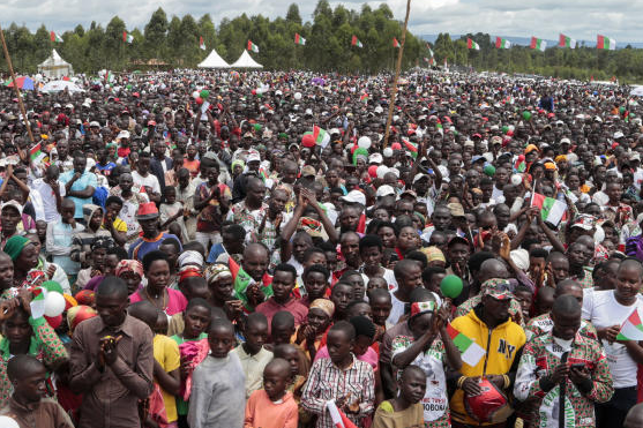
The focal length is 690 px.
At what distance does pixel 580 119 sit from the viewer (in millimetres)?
24416

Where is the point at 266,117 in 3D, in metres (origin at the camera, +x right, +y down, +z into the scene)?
(-1.76, -3.08, 21.55)

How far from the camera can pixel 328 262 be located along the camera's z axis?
20.1 feet

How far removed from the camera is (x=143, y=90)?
36.3 metres

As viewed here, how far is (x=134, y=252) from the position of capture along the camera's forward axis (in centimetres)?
654

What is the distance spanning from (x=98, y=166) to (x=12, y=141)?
3168 millimetres

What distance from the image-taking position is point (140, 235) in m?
7.36

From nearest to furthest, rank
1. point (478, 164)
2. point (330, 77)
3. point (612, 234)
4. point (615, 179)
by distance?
point (612, 234) < point (615, 179) < point (478, 164) < point (330, 77)

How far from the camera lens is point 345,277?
5.19 metres

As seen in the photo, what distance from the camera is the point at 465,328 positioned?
4.62m

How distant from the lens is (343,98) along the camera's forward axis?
30333 millimetres

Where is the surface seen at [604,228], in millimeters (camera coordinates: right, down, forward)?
(3223, 161, 7996)

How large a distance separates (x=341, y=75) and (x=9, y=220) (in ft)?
219

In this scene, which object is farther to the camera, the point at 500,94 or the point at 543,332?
the point at 500,94

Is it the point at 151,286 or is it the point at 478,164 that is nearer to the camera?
the point at 151,286

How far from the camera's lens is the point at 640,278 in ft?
14.9

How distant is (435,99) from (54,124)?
1851 cm

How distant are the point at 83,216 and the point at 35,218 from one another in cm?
54

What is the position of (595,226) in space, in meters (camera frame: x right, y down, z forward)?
(2.89, 0.13, 7.40)

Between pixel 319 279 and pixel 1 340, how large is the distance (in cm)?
223

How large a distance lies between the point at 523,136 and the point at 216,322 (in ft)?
51.6

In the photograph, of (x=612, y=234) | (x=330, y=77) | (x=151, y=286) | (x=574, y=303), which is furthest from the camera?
(x=330, y=77)

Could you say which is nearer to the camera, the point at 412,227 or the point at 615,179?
the point at 412,227
